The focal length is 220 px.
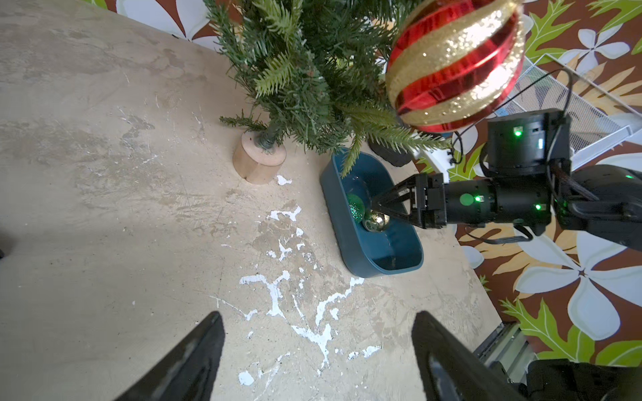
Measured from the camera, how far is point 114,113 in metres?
0.31

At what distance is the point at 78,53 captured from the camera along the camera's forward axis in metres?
0.32

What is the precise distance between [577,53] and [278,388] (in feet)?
2.91

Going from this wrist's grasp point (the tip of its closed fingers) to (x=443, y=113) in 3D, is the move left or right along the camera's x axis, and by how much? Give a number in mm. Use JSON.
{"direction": "right", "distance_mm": 74}

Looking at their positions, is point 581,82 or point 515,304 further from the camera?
point 515,304

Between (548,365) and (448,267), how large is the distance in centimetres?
23.8

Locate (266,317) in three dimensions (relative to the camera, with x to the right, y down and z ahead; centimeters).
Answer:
(-6.7, 14.1, 28.5)

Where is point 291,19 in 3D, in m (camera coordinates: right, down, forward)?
(-0.022, -0.131, 0.175)

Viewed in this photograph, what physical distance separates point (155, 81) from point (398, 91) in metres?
0.41

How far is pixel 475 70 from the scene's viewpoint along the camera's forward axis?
0.12 metres

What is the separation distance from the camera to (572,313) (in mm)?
532

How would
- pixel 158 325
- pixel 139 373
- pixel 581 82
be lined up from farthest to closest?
pixel 581 82, pixel 158 325, pixel 139 373

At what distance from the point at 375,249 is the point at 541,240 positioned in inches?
18.70

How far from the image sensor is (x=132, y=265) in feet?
0.79

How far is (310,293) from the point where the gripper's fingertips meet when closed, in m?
0.25

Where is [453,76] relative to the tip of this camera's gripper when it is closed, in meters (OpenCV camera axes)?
(0.072, -0.112, 0.025)

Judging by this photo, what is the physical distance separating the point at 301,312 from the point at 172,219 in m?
0.20

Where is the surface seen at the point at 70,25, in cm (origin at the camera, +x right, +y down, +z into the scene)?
(-37.8, -24.5, 33.9)

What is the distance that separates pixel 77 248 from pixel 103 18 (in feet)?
1.28

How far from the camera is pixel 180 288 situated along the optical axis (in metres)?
0.25

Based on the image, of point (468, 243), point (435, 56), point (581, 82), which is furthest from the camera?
point (468, 243)

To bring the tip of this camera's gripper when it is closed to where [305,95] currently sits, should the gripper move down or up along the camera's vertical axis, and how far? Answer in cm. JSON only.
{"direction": "up", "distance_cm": 13.4}

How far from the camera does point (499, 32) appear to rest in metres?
0.11

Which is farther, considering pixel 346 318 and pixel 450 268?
pixel 450 268

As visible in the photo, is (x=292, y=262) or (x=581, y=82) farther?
(x=581, y=82)

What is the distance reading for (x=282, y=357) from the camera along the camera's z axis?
0.893 ft

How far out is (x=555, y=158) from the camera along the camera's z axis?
23.7cm
